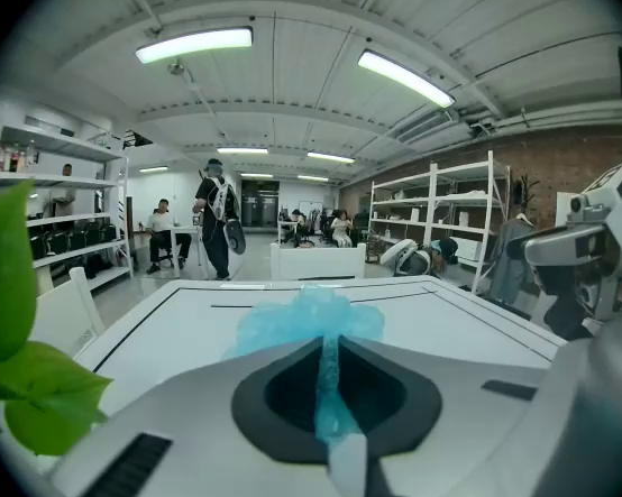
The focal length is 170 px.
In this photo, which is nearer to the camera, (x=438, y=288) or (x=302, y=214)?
(x=438, y=288)

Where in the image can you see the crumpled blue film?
[308, 316]

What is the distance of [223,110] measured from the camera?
2.261 metres

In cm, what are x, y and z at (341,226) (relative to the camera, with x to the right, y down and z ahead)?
(73.5, -54.0, 396.8)

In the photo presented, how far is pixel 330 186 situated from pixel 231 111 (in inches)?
136.42

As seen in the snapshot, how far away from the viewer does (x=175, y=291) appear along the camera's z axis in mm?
334

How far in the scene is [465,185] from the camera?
2095 millimetres

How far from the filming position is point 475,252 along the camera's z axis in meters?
1.536

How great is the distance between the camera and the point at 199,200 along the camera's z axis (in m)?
1.808

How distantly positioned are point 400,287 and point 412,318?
15.3cm

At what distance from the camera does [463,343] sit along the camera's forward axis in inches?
7.45

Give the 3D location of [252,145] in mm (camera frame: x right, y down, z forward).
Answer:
(-1630, -2788, 4107)

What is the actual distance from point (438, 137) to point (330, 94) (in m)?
1.960

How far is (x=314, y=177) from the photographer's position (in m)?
4.941

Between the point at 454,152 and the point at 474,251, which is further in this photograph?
the point at 454,152

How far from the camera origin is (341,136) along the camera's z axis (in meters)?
3.392

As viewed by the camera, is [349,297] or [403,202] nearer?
[349,297]

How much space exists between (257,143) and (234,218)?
3101 millimetres
